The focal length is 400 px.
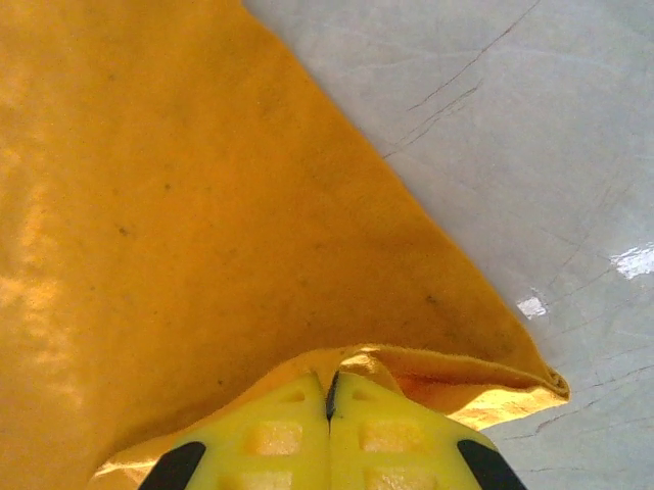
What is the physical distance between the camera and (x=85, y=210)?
173 mm

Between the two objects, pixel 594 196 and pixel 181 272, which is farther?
pixel 181 272

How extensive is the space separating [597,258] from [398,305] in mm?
68

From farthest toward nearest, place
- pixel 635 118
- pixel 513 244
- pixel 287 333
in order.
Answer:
pixel 287 333
pixel 513 244
pixel 635 118

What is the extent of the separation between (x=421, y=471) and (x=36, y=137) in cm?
18.7

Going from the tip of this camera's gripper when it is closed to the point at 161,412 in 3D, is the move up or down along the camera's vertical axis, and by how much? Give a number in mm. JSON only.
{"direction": "down", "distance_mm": 52}

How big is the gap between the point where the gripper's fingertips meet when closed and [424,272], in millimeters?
67

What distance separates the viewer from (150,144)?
0.15m

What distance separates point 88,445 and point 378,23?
0.27 m

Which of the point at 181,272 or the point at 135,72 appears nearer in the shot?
the point at 135,72

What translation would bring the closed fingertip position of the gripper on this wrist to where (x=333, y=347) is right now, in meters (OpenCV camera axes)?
(0.003, 0.006, 0.070)

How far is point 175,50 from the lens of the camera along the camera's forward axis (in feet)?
0.45

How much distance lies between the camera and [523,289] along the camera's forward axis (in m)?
0.14

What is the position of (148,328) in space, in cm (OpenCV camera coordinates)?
(-8.3, 3.9, 19.2)

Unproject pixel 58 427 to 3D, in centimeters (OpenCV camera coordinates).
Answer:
(-16.0, 11.0, 24.1)

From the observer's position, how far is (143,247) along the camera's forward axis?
174mm

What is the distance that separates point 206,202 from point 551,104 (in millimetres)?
122

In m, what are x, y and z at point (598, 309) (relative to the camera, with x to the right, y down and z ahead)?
(0.097, 0.022, 0.139)

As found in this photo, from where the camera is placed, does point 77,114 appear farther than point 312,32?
Yes

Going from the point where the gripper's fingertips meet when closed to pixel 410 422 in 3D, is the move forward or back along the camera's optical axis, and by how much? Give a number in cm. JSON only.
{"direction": "back", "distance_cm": 2.4}

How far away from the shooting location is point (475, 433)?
6.4 centimetres

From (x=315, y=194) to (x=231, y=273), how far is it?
0.169 ft

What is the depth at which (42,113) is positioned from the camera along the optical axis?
0.16m

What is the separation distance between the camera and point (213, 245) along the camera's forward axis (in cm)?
16.5

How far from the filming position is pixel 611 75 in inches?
4.39

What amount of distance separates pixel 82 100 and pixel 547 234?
0.18 meters

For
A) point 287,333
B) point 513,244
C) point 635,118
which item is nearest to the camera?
point 635,118
